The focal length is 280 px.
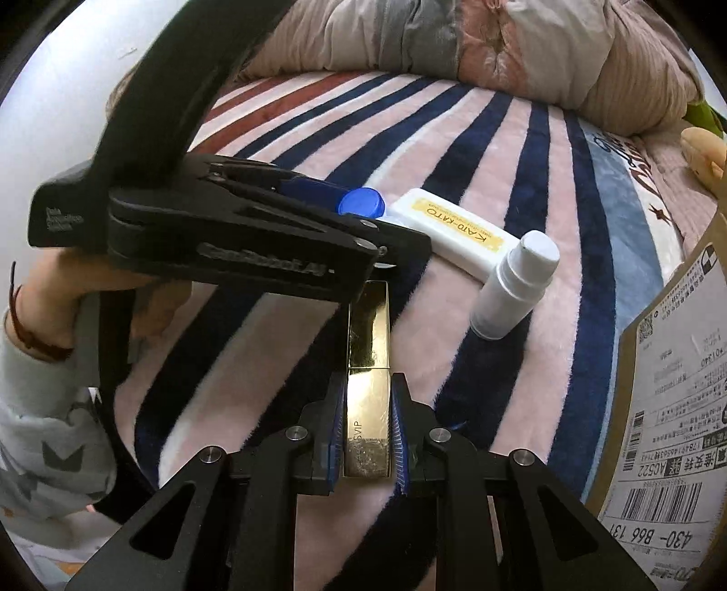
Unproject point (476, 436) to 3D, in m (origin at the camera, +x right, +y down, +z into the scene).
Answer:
(0.050, 0.055, 0.107)

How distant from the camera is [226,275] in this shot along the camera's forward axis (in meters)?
0.072

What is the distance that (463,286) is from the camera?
146mm

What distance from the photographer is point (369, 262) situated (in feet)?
0.290

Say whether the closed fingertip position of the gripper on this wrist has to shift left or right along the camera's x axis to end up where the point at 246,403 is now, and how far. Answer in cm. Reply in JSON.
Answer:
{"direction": "left", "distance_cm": 5.7}

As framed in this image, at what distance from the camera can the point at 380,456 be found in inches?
3.96

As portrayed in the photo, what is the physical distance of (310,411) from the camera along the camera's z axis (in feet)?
0.302

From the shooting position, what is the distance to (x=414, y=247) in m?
0.137

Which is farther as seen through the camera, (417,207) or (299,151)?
(299,151)

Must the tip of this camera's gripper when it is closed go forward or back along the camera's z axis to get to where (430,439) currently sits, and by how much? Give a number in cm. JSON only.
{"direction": "back", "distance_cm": 5.3}

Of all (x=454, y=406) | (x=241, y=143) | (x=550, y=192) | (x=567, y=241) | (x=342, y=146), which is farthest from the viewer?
(x=241, y=143)

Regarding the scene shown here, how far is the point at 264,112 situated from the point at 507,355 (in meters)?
0.427

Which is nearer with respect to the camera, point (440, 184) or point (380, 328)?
point (380, 328)

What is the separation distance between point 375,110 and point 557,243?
10.57 inches

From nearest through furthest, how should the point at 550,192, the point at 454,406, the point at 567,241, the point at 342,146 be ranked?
the point at 454,406
the point at 567,241
the point at 550,192
the point at 342,146

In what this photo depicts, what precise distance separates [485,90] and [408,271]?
1.474ft

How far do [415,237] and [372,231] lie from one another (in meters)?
0.035

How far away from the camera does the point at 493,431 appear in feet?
0.352

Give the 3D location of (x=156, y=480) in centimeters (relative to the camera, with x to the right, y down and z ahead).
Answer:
(-11.4, 9.4, 10.1)

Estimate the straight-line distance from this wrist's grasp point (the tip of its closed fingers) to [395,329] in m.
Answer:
0.032

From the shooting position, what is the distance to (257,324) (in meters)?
0.144

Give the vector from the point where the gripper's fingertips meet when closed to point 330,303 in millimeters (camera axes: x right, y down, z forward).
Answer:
(-18, -40, 18)

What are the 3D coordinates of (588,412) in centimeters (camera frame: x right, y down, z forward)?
(11.7, 5.3, 10.3)

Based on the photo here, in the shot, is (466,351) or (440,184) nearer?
(466,351)

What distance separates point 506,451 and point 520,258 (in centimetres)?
8.3

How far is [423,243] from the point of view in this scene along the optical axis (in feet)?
0.457

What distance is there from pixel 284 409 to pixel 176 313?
3.91 inches
